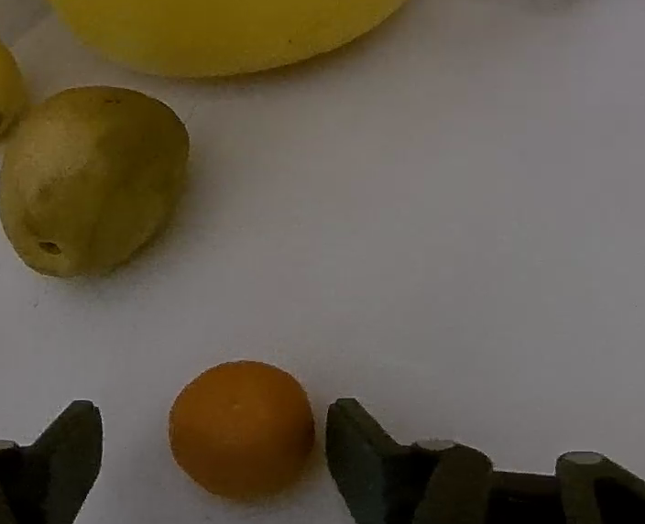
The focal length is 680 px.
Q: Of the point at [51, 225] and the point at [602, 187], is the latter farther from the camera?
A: Yes.
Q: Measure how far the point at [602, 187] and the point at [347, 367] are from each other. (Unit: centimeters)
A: About 10.2 cm.
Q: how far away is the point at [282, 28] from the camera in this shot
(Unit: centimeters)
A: About 22.9 cm.
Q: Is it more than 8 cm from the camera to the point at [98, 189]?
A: Yes.
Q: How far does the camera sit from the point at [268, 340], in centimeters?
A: About 18.9 cm.
